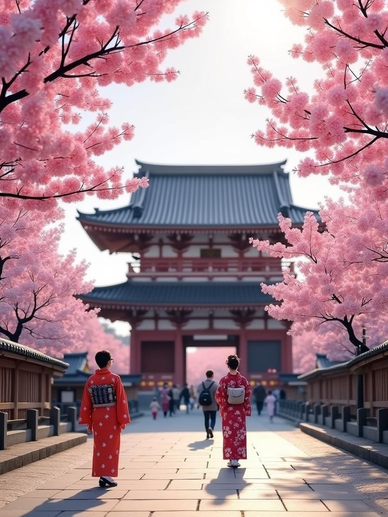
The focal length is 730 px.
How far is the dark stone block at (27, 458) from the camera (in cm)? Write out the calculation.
Edge pixels: (20, 466), (34, 460)
Real span ~ 24.4 cm
Span in pixels = sqrt((34 - 20)**2 + (466 - 460)**2) = 15 px
Distance = focal length * real span / span in pixels = 730 * 24.4 / 15 = 1187.5 cm
